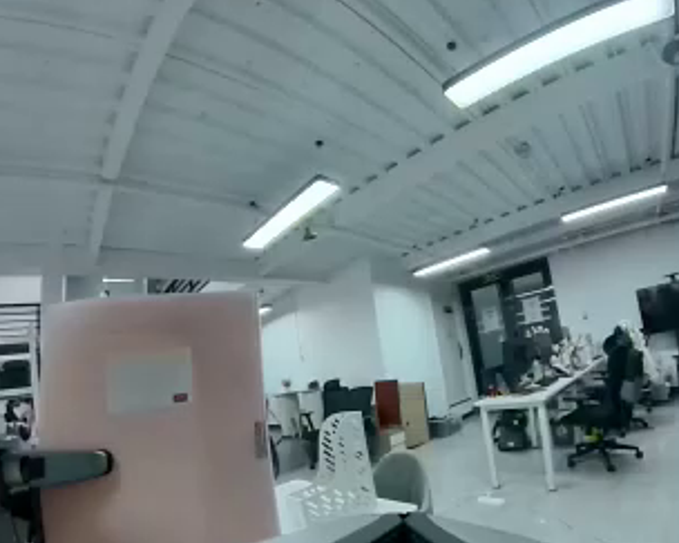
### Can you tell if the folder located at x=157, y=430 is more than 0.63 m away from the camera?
no

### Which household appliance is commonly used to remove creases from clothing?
An iron.

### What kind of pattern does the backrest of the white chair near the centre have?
The backrest has a pattern of cut-out holes.

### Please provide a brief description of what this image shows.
The image shows an office with a white ceiling, bright strip lights, desks and chairs, with a flat pinkish object held upright in the foreground.

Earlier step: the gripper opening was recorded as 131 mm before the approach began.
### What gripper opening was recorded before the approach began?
131 mm

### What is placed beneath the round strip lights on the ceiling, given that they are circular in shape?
The lights are long and straight, not circular.

